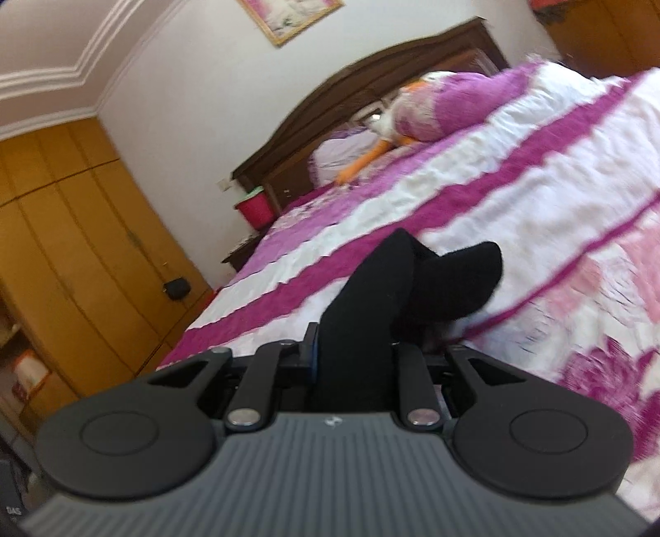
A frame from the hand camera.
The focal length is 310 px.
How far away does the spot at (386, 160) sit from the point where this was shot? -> Close to 1.2 m.
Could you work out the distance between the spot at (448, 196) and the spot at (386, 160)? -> Somewhere around 0.8 m.
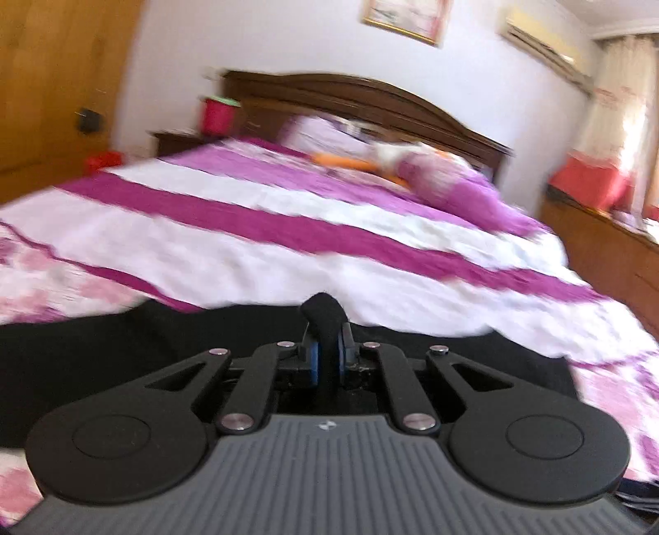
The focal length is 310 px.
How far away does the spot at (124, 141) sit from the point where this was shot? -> Close to 2.0 m.
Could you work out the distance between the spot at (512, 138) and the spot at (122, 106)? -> Somewhere around 3.1 m.
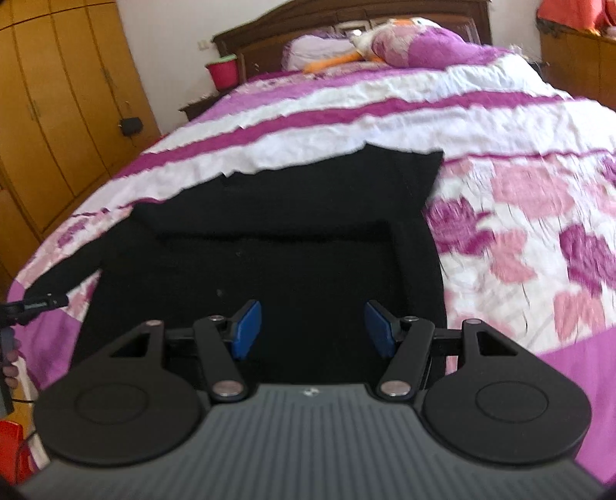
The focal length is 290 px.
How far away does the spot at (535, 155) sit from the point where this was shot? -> Close to 0.3 m.
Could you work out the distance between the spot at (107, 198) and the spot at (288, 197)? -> Somewhere around 0.6 m.
